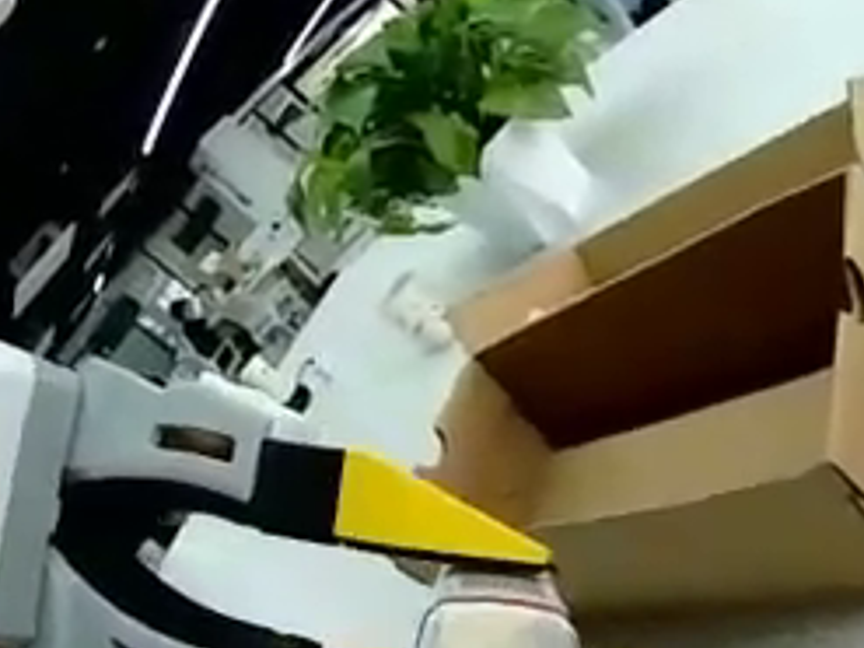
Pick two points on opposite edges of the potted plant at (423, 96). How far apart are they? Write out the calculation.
True size: about 24.4 cm
Opposite edges: (327, 90), (568, 107)
Size in the image = sqrt((568 - 327)^2 + (107 - 90)^2) = 242 px
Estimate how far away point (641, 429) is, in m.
0.452
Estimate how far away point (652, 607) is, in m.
0.320
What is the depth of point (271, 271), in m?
5.671
